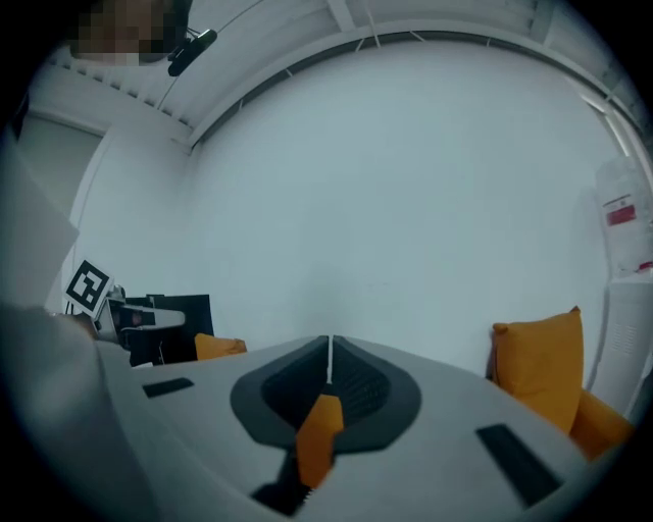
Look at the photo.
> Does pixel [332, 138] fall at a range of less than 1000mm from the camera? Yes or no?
yes
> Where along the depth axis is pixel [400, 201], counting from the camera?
around 455mm
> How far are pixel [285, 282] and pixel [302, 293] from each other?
around 88mm
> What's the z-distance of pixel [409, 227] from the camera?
around 439mm
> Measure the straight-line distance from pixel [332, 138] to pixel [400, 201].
around 428mm
